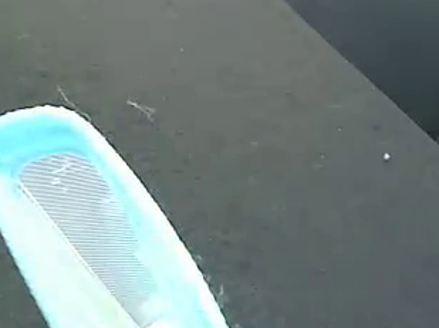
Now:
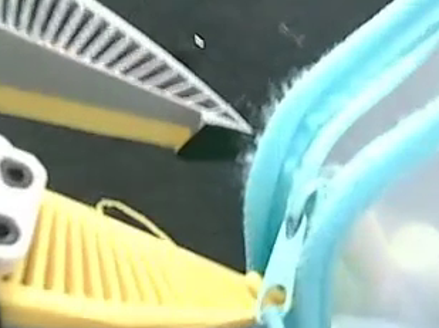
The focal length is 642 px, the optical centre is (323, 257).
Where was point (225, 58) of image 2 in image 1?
hidden
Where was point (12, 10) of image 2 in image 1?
out of view
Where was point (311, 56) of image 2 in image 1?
[163, 129]
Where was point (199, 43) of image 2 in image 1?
hidden
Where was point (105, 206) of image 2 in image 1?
out of view
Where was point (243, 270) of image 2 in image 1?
out of view
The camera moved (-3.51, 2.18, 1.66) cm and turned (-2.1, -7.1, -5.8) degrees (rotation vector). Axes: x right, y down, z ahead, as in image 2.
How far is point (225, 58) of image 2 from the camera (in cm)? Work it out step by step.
Match in image 1: hidden, so can't triangulate
Depth by eye ≈ 40.0 cm
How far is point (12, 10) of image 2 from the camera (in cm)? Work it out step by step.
Match in image 1: out of view, so can't triangulate
Depth by eye ≈ 13.1 cm
